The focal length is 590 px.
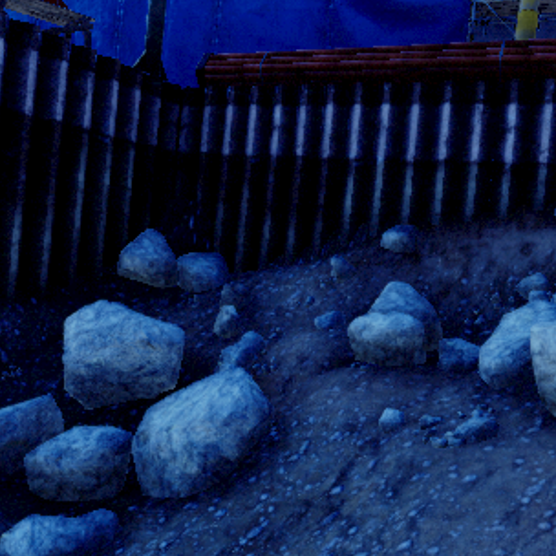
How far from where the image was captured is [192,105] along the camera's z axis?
11.1 metres

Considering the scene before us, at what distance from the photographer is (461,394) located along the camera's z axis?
17.2 feet

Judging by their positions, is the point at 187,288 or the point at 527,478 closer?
the point at 527,478

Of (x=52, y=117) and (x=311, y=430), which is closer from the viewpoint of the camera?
(x=311, y=430)

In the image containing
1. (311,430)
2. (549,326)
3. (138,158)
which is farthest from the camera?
(138,158)

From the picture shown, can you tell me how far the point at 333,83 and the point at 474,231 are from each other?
3.66 m

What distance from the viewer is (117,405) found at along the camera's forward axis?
726cm

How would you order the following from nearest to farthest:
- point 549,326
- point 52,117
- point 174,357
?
point 549,326 → point 174,357 → point 52,117

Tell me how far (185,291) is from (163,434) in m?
4.35

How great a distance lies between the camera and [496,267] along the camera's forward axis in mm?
7628

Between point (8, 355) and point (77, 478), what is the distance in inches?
124

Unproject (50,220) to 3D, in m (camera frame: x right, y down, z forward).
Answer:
(-3.28, -0.89, 9.11)

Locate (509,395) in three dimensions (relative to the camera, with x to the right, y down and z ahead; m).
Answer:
(2.00, 1.01, 4.89)

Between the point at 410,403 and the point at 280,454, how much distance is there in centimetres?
125

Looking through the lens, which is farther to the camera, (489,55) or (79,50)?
(79,50)

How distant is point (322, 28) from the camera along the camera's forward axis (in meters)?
16.3

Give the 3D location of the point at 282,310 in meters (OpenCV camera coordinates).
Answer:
(0.12, 0.44, 8.52)

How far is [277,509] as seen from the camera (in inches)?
184

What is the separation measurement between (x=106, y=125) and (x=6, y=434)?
18.0 feet

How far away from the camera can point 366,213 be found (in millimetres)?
9455

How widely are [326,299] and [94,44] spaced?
16537 millimetres

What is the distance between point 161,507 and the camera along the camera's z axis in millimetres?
5385

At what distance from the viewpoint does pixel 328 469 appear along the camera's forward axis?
15.9 ft
